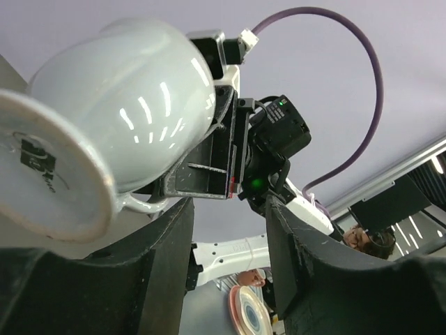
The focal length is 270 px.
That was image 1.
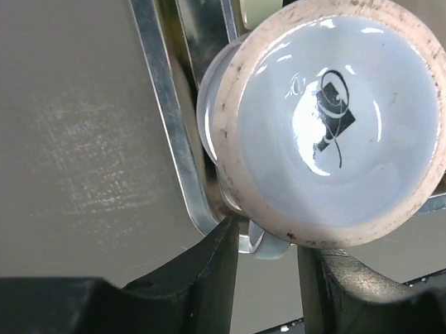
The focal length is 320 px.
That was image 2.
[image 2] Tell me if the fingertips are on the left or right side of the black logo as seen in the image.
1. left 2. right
1
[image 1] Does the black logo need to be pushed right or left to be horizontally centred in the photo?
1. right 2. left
1
